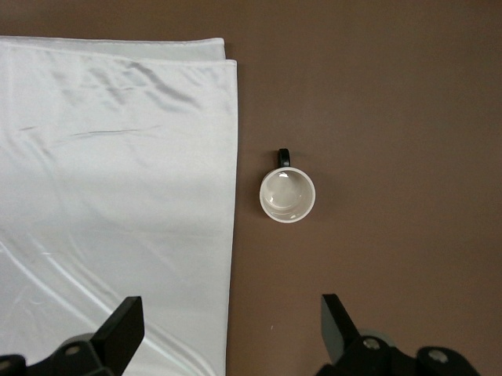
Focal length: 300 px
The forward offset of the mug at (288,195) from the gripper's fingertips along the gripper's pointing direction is 0.435 m.
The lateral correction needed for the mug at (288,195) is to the right.
